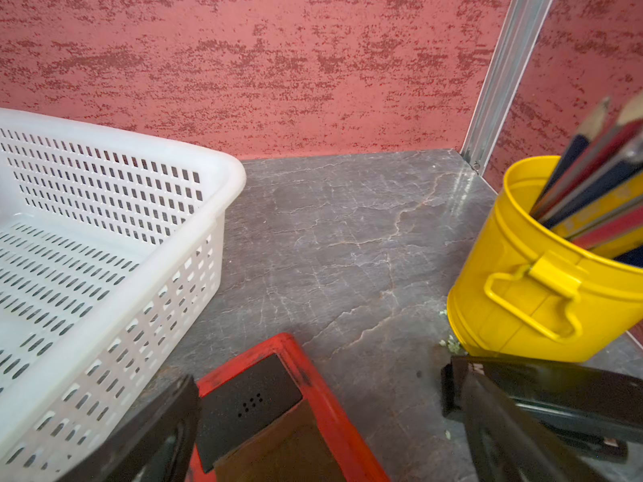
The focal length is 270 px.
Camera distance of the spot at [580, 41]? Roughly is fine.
around 0.29 m

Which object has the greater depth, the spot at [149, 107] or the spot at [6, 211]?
the spot at [149, 107]

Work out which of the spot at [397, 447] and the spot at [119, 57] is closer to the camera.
the spot at [397, 447]

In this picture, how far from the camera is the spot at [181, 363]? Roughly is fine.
around 0.20 m

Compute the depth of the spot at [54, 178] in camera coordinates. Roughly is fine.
around 0.28 m

